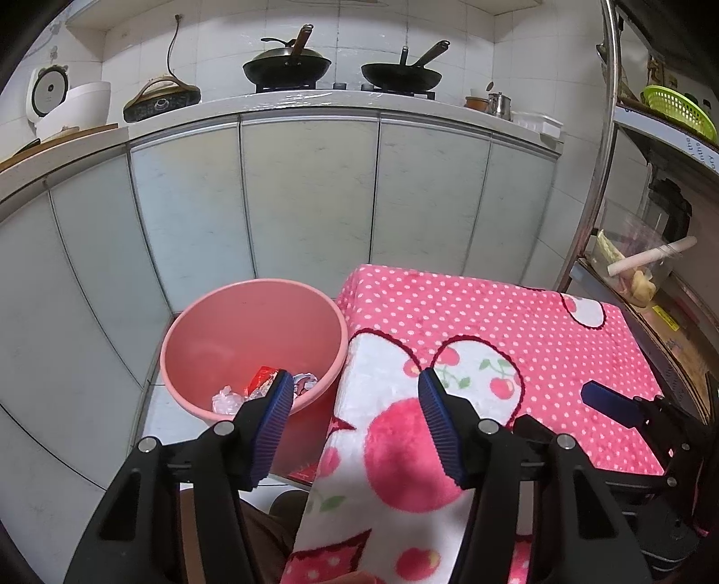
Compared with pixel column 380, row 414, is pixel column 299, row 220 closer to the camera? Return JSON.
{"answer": false}
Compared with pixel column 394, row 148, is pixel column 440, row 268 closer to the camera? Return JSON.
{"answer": false}
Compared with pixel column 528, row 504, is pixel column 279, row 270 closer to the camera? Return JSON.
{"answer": false}
